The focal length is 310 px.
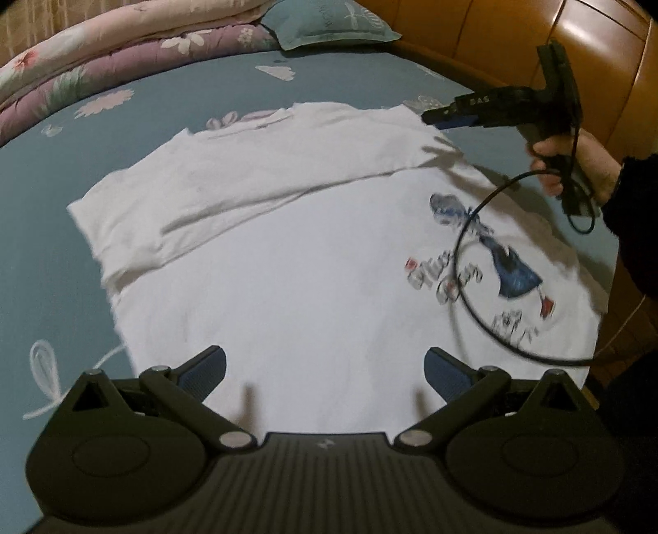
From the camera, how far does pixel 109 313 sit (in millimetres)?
195

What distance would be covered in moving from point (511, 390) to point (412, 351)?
12.8 cm

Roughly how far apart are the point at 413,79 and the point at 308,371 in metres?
0.778

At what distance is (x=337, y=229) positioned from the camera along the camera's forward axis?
0.903 ft

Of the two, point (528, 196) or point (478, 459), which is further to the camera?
point (528, 196)

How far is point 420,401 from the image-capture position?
0.190 meters

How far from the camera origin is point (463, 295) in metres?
0.248

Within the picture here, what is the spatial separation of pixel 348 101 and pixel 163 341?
492mm

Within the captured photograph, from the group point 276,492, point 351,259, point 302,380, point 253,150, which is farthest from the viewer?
point 253,150

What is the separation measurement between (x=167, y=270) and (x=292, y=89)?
44.9 centimetres

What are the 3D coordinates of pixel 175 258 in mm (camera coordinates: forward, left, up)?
(234, 126, 17)

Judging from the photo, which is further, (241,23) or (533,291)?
(241,23)

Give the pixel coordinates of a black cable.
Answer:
(455,263)

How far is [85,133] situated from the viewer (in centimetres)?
36.7

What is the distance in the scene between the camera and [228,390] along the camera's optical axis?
17.8 centimetres

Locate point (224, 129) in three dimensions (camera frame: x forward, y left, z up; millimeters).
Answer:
(375, 143, 209)

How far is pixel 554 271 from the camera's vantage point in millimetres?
286

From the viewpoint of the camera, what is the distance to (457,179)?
361 millimetres
